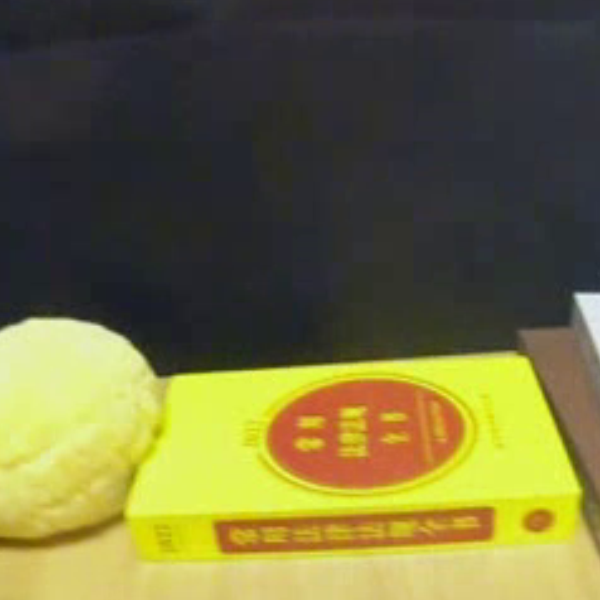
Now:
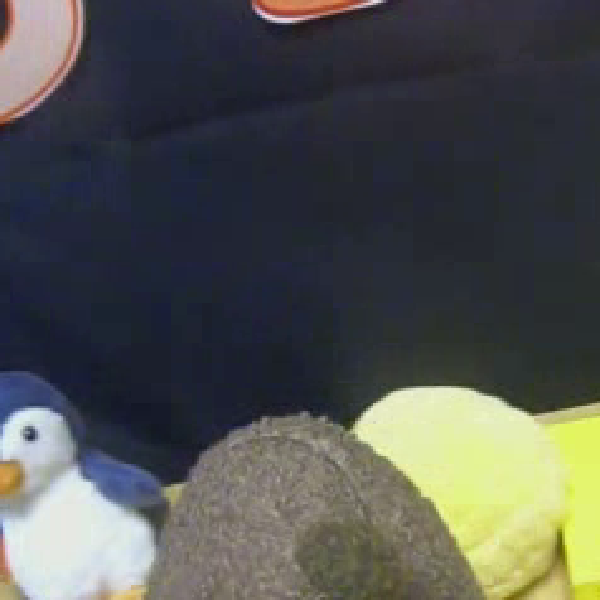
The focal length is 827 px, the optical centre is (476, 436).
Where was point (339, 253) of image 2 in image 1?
[35, 199]
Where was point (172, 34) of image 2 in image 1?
out of view
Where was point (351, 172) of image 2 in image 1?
[56, 121]
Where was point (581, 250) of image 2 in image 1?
[259, 216]
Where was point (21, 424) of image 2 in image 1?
out of view
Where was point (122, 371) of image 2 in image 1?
out of view
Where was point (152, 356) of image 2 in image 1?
out of view
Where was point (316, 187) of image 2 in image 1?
[24, 133]
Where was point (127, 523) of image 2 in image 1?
out of view
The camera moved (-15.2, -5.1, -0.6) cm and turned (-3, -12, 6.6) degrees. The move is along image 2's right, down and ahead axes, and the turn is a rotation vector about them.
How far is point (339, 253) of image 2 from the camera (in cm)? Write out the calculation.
Match in image 1: (35, 199)
Lens distortion: too large to triangulate
Estimated depth ≈ 65.9 cm
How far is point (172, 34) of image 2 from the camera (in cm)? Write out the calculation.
Match in image 1: out of view, so can't triangulate
Estimated depth ≈ 53.2 cm
